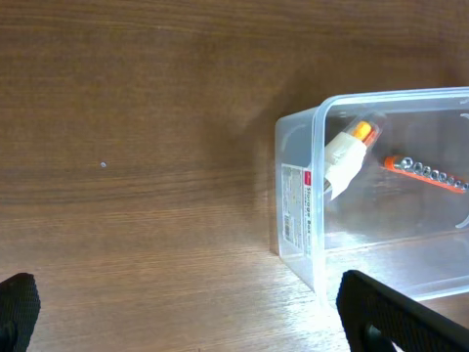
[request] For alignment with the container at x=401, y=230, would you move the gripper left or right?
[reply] right
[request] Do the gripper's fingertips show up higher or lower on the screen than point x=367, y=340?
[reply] higher
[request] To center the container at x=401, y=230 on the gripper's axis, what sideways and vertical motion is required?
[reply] right: 0.263 metres / down: 0.161 metres
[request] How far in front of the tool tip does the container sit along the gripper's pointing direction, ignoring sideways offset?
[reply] 0.254 metres
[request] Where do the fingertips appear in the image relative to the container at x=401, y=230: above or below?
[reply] below
